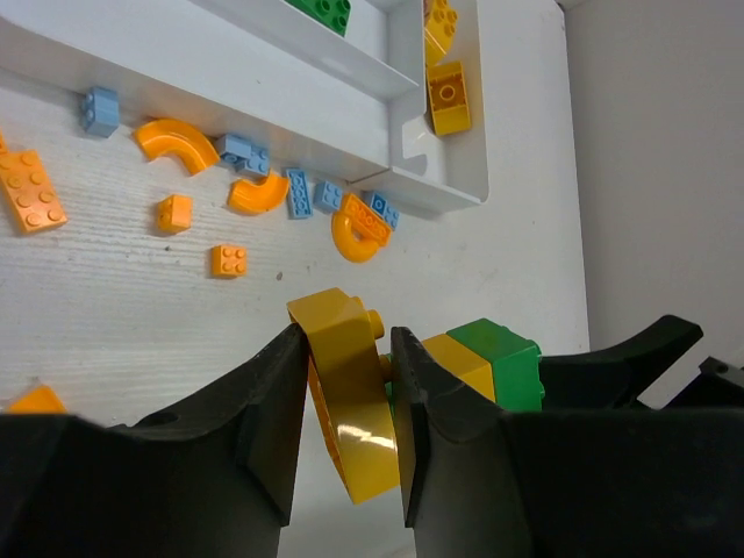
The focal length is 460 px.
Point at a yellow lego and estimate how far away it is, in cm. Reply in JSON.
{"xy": [347, 388], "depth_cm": 13.9}
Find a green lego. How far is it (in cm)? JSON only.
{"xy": [513, 355], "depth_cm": 16.0}
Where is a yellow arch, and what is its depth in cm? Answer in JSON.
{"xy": [166, 136], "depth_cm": 23.2}
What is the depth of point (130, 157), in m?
0.22
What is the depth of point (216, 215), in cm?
25.6
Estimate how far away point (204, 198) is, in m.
0.25
